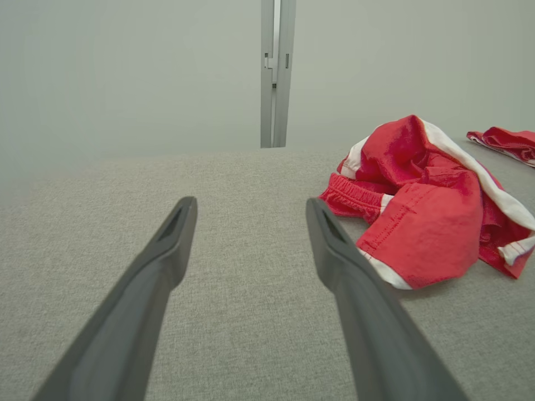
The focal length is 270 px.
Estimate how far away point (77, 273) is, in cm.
24.8
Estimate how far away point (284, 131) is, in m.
0.812
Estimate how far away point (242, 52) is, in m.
0.696
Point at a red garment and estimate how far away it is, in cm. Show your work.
Pixel: (410, 184)
Endpoints: (354, 146), (474, 262)
Apparent size = √((474 - 354)² + (262 - 146)²) = 167 px
True size ≈ 16.6 cm
Distance from the camera = focal length · true size / apparent size = 270 · 16.6 / 167 = 26.8 cm
